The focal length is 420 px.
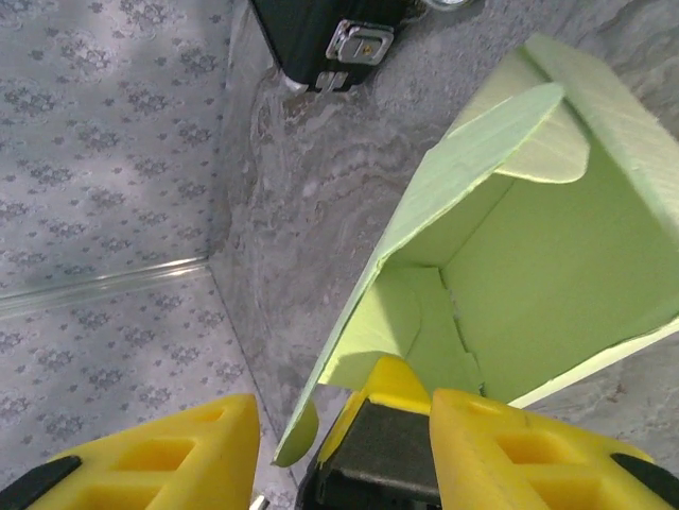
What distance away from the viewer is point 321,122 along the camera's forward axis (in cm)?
37.3

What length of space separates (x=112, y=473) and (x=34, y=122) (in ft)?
1.97

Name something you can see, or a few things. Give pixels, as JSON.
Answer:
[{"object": "box", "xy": [532, 266]}]

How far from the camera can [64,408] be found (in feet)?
2.12

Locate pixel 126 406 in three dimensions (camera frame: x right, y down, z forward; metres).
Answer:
(-0.351, 0.247, 0.674)

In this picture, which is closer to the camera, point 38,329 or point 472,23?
point 472,23

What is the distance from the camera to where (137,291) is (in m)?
0.80

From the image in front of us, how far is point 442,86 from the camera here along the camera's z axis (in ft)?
0.81

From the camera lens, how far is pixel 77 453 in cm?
6.7

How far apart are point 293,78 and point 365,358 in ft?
0.60

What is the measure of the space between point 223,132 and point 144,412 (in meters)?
0.47

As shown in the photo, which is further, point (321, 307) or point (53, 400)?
point (53, 400)

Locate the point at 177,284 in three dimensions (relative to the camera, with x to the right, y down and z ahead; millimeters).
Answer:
(-331, 58, 838)

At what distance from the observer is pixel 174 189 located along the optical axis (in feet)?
2.28

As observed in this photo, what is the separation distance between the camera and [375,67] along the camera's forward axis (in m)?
0.30

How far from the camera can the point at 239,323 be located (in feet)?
2.44

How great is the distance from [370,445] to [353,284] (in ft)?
0.69

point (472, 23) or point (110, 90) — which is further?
point (110, 90)
